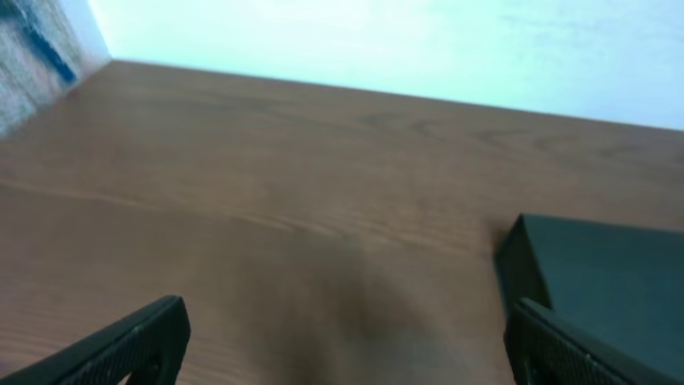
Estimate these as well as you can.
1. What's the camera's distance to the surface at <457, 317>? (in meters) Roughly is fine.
0.35
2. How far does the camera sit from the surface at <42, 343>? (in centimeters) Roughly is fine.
31
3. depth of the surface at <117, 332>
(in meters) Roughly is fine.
0.07
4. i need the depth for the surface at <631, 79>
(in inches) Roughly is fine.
24
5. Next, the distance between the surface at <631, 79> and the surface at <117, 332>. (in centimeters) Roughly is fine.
81
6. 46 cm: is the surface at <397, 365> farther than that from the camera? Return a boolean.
false
